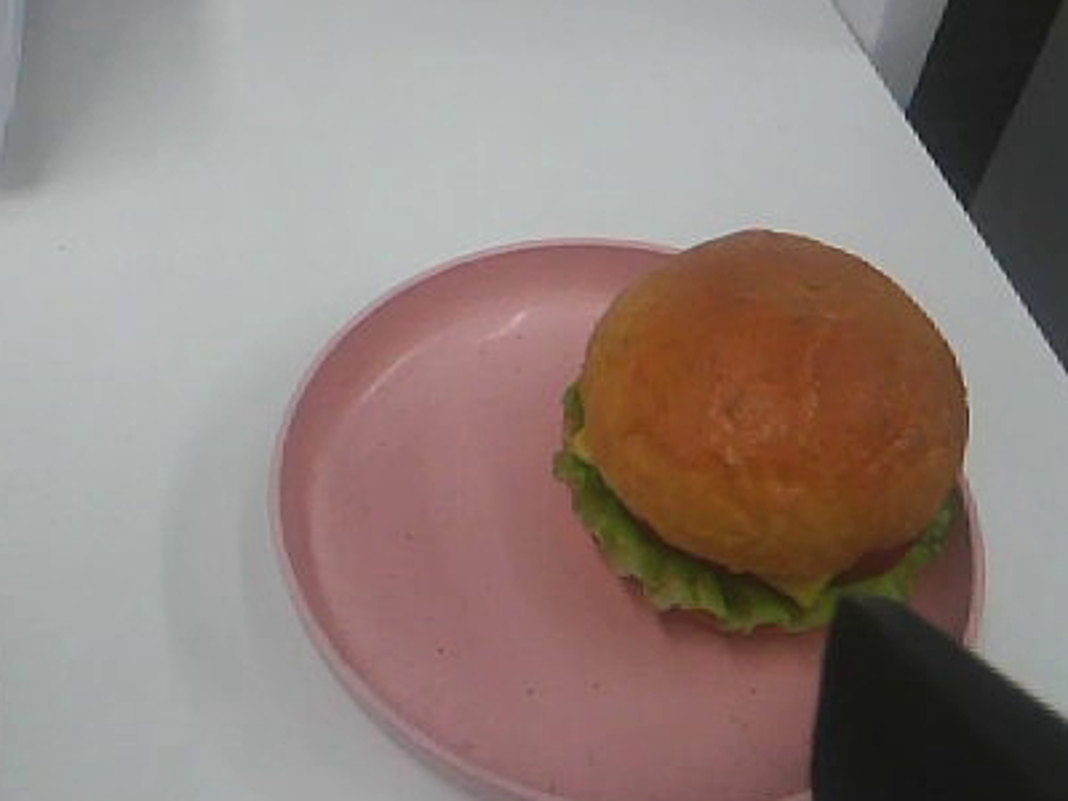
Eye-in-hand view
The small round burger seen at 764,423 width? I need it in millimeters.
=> Around 102mm across.
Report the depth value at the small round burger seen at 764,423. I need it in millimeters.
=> Looks like 314mm.
